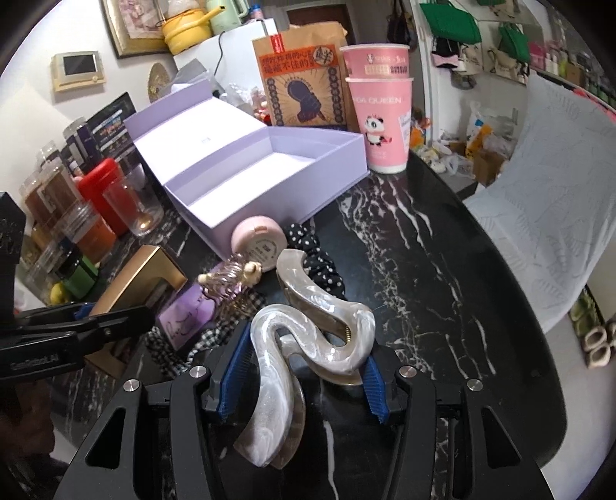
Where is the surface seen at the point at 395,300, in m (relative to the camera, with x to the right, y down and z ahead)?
(0.071, 0.030, 0.172)

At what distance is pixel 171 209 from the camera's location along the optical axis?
1.263ft

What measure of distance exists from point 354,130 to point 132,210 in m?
0.389

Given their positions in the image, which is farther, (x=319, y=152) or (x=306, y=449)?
(x=319, y=152)

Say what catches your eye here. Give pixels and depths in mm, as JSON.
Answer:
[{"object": "round pink case", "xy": [260, 242], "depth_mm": 196}, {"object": "gift box", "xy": [246, 173], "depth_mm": 388}, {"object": "cream charm", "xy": [230, 280], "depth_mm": 161}, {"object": "black polka-dot scrunchie", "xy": [319, 265], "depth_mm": 182}, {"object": "bench", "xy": [442, 269], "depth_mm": 179}, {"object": "purple card", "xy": [189, 319], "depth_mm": 184}]

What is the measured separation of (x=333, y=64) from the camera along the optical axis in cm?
26.2

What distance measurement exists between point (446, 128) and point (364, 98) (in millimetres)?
2009

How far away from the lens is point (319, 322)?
11.9 centimetres

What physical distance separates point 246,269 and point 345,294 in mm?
80

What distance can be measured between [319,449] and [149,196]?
0.410m

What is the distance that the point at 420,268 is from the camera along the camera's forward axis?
186mm

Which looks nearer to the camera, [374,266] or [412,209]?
[374,266]

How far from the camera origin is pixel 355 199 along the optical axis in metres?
0.269

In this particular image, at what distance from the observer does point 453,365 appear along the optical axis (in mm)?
126

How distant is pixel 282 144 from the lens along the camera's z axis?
1.293 ft

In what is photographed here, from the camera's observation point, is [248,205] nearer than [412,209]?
Yes

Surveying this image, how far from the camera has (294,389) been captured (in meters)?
0.102

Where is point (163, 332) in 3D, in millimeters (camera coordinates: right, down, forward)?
(-126, 63, 181)
